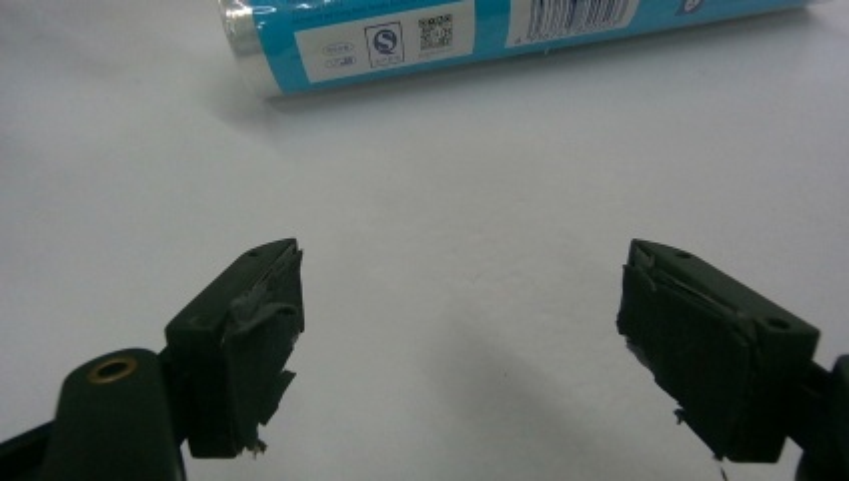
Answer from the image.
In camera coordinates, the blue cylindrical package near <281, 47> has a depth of 6.9 in.
